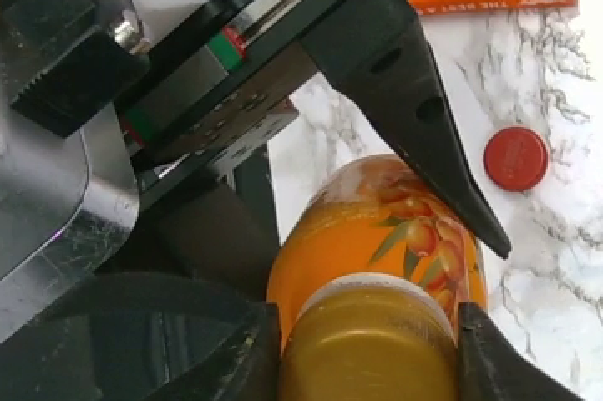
Prompt: Suppose a gust pushed the orange cap at (368, 388) leftward in the camera's view. Would that bring it nearer to the red cap at (515, 157) side to side?
Response: No

Prompt: Is the claim 'the red cap at (515, 157) is not on the right side of the photo' correct?
Response: No

Prompt: If the only one of the red cap at (515, 157) and the orange cap at (368, 388) left unmoved is the one nearest the lens, is the red cap at (515, 157) left unmoved?
Response: No

